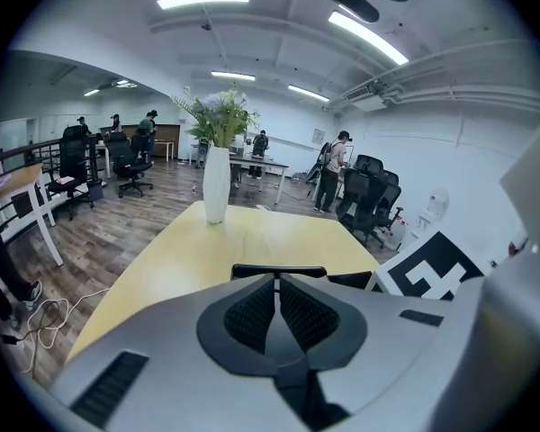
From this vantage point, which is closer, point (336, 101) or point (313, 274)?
point (313, 274)

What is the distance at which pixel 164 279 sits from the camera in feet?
0.58

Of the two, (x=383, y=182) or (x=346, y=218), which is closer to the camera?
(x=383, y=182)

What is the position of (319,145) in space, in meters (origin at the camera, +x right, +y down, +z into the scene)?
(1.846, -2.679, 4.600)

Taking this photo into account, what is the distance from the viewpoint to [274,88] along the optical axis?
3308mm

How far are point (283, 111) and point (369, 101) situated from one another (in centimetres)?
275.7

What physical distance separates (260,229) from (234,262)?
0.449 ft

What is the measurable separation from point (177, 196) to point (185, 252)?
2155mm

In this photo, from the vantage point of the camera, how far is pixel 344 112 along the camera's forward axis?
12.153 feet

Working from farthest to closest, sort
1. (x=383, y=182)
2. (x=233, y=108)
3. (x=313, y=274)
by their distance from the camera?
1. (x=383, y=182)
2. (x=233, y=108)
3. (x=313, y=274)

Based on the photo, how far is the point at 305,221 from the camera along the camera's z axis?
1.539 feet

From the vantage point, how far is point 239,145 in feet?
7.68

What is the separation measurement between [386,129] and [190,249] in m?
4.05

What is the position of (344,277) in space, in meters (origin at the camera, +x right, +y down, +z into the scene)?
(0.114, 0.097, 0.186)

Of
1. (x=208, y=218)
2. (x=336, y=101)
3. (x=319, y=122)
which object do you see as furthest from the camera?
(x=319, y=122)

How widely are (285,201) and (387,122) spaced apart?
3.11 meters

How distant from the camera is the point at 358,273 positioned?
0.638 ft

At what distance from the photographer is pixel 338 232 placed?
43.7 centimetres

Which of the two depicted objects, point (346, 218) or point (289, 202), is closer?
point (346, 218)

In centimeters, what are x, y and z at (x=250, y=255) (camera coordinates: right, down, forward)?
(-4.0, 8.1, 27.4)

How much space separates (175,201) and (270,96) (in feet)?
14.36

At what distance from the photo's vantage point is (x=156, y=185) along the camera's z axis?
81.74 inches

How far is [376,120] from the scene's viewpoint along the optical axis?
2.46m
